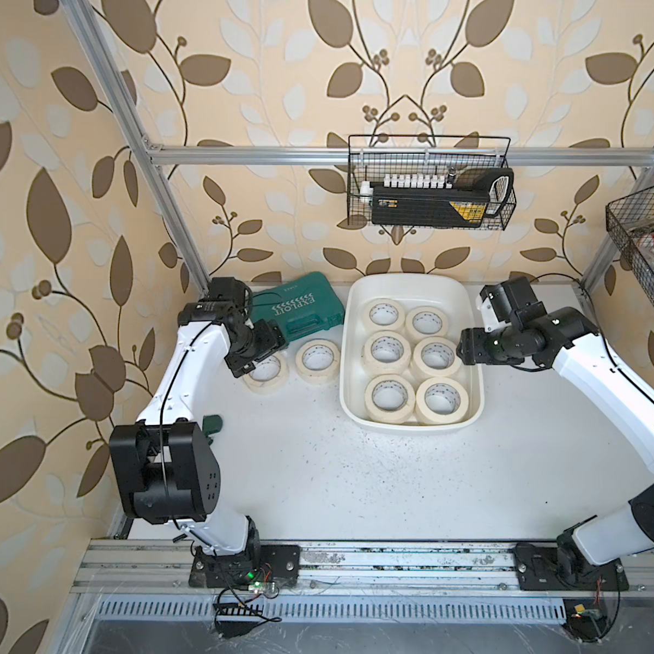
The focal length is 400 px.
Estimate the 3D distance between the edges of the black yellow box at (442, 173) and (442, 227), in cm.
11.7
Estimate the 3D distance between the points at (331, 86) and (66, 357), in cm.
73.5
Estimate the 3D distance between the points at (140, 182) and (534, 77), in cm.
90.8
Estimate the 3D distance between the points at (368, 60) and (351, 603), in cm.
103.4
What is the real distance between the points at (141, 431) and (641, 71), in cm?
108.9
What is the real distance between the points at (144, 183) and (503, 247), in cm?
96.4
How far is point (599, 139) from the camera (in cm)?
92.2
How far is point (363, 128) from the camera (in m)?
0.902
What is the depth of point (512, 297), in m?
0.618
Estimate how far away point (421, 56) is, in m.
0.799
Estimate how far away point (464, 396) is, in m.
0.908
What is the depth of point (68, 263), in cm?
70.8
